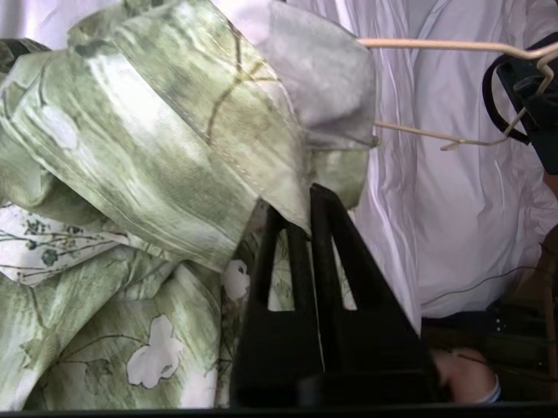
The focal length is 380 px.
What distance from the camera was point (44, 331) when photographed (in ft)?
0.642

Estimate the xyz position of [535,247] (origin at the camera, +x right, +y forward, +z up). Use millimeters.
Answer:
(1023, 1525, -152)

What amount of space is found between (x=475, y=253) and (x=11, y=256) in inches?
48.16

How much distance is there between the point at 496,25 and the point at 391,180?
1.090 m

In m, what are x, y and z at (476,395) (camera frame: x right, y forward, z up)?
(0.614, 1.176, -0.580)

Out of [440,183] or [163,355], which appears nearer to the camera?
[163,355]

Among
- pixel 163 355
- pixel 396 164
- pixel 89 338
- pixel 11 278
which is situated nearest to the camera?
pixel 11 278

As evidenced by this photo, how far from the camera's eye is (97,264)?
0.698 feet

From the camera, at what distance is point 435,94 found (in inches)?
45.90

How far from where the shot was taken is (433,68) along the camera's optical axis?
119.1cm

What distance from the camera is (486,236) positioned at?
1.168 meters

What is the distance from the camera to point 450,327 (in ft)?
4.144

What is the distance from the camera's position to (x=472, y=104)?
1.134 meters

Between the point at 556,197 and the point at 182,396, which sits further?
the point at 556,197

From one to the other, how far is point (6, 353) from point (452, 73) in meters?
1.274

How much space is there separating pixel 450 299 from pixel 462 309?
0.065 metres

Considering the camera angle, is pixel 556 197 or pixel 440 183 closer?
pixel 440 183

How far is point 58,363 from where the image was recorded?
205 mm

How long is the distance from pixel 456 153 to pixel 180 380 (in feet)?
3.566

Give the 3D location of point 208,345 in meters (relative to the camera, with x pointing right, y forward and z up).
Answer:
(-0.051, 0.268, -0.098)

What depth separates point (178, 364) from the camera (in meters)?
0.269

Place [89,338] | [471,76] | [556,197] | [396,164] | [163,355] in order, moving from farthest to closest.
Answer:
1. [556,197]
2. [471,76]
3. [396,164]
4. [163,355]
5. [89,338]

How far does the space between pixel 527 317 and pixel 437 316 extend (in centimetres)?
25.3
